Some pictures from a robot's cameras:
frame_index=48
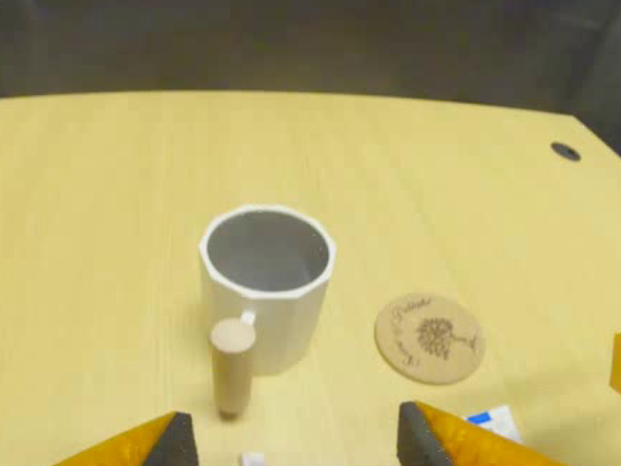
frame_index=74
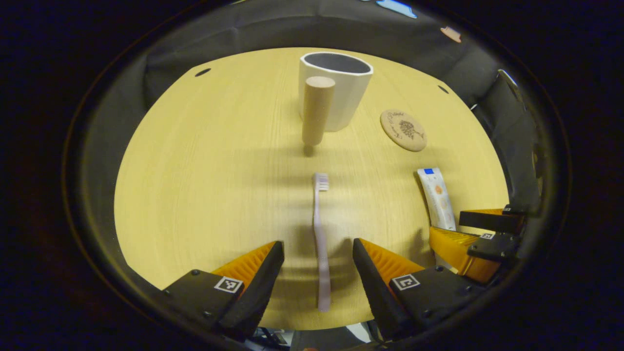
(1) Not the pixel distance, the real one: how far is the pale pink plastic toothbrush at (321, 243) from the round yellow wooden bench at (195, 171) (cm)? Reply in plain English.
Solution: Roughly 20.2 cm.
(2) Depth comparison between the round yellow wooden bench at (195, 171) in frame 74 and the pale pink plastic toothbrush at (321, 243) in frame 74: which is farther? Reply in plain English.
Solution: That would be the round yellow wooden bench.
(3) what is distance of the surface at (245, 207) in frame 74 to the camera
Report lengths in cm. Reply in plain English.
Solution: 16.4 cm, roughly.
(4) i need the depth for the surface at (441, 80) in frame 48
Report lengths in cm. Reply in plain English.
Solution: Close to 73.1 cm.
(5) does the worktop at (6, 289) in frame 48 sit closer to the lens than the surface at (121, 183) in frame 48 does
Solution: yes
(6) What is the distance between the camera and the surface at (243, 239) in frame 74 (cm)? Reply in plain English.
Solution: Its depth is about 14.9 cm.
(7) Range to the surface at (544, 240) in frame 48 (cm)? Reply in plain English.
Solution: 49.1 cm.
